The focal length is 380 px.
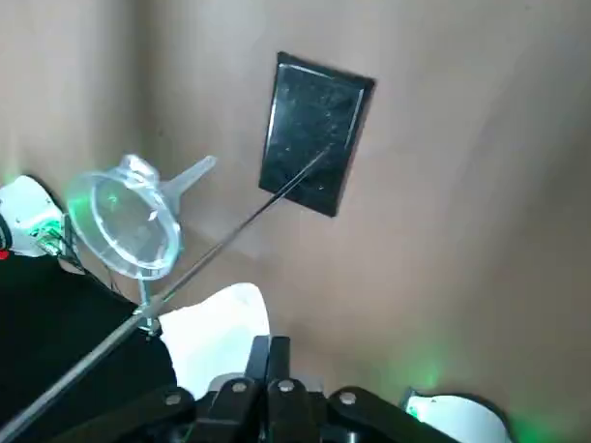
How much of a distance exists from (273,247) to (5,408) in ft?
2.135

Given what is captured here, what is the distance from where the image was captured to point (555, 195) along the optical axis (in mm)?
438

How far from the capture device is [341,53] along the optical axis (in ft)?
1.520

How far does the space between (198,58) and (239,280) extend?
407 millimetres

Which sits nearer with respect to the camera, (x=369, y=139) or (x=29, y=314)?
(x=369, y=139)

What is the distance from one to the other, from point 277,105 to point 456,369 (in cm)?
51.3

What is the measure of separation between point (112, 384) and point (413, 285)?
693mm

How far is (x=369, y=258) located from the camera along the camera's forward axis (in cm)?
58.9

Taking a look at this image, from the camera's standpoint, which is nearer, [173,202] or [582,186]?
[173,202]

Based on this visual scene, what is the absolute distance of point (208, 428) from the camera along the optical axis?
0.083 m

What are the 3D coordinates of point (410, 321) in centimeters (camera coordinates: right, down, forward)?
(18.9, 16.5, 61.4)

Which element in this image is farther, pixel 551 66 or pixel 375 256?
pixel 375 256

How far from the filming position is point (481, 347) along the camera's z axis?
1.908 ft

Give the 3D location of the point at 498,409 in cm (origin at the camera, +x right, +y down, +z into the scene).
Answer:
(34.3, 31.7, 62.6)

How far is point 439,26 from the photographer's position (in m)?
0.407

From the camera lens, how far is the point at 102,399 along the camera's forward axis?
80.2 centimetres

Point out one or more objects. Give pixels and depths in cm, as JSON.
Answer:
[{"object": "small white folded filter paper", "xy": [211, 328], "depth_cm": 17.1}]

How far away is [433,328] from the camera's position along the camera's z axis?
23.67 inches
